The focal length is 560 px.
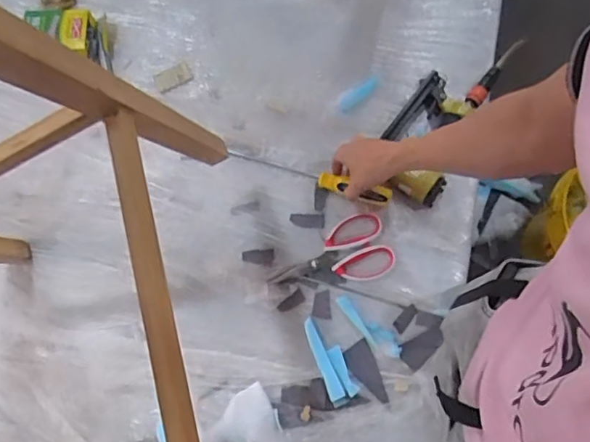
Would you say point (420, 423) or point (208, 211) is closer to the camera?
point (420, 423)

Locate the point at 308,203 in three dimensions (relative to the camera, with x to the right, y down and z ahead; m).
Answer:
(0.021, -0.027, 0.880)

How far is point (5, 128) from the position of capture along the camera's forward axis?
95.0 cm

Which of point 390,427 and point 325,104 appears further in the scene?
point 325,104

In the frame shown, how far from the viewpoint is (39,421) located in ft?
2.643

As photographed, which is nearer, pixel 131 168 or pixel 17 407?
pixel 131 168

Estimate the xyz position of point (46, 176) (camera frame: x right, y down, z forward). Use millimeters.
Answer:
(-388, -70, 897)

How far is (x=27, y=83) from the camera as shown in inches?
18.91

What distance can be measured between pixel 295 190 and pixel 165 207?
20.6 cm

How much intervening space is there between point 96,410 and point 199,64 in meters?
0.559

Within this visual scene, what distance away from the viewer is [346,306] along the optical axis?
2.737ft

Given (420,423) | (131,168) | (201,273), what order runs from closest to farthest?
(131,168)
(420,423)
(201,273)

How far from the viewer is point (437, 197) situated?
862mm

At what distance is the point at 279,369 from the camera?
81.0 centimetres

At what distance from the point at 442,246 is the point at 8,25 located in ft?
2.081

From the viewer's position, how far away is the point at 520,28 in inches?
72.75

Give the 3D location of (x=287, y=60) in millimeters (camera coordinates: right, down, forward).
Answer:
(-12, -269, 948)

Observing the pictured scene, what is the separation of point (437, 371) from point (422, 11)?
0.591 metres

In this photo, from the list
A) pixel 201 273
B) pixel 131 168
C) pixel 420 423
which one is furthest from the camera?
pixel 201 273

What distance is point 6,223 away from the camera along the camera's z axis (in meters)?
0.884

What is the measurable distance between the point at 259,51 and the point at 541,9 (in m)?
1.317

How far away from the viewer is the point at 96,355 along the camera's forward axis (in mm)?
819

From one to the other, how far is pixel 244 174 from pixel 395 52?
32.7 centimetres
